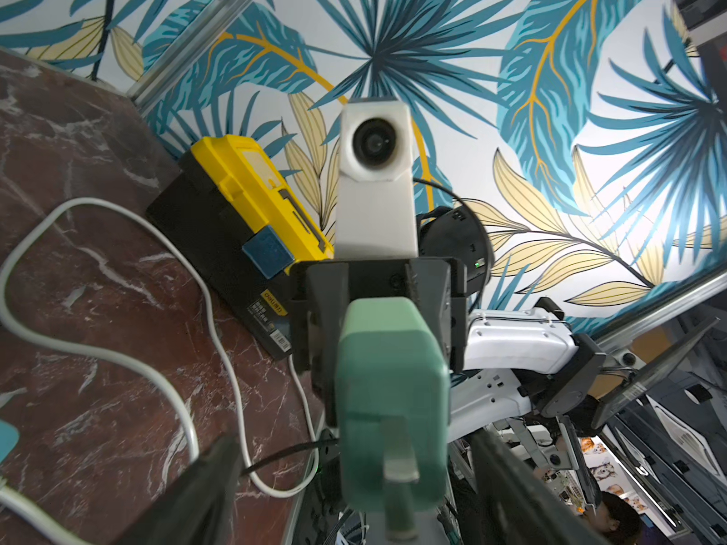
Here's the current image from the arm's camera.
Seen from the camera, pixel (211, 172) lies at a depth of 436mm.
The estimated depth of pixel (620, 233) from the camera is 662mm.
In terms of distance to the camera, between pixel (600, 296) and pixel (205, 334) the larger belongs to pixel (600, 296).
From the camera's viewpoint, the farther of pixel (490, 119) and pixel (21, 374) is pixel (490, 119).
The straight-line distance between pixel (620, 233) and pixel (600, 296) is 133mm.
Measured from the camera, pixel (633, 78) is 594mm away.
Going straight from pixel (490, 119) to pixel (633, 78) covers 263mm.
